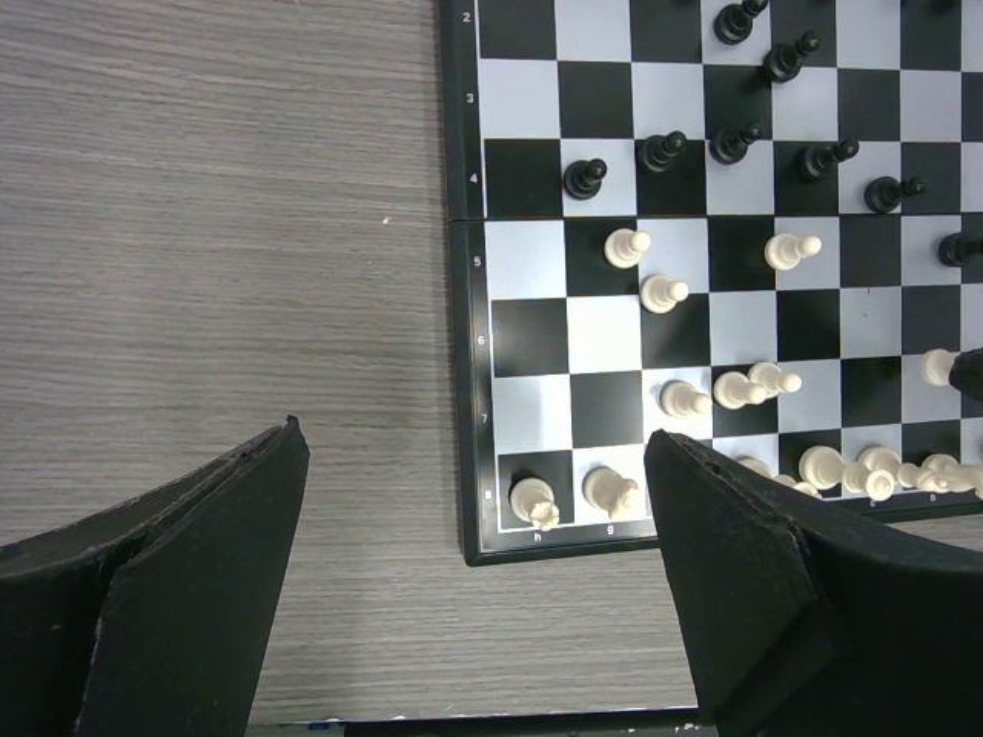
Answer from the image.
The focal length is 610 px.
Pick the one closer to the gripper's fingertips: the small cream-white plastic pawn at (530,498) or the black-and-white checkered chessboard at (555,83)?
the small cream-white plastic pawn
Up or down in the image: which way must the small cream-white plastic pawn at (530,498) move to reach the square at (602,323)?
up
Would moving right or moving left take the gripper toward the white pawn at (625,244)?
right
